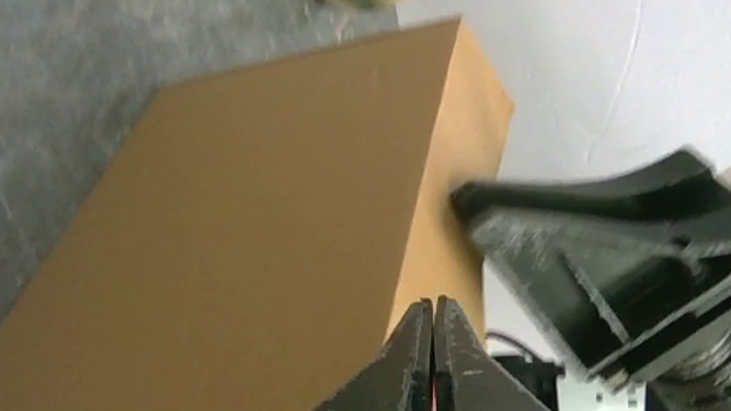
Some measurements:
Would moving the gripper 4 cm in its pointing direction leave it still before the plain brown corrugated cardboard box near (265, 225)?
yep

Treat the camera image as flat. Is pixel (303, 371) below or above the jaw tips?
Pixel (303, 371) appears below the jaw tips in the camera image.

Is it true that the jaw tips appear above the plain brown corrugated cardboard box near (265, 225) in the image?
Nope.

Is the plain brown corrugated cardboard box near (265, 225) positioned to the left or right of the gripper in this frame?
Left for the plain brown corrugated cardboard box near (265, 225).

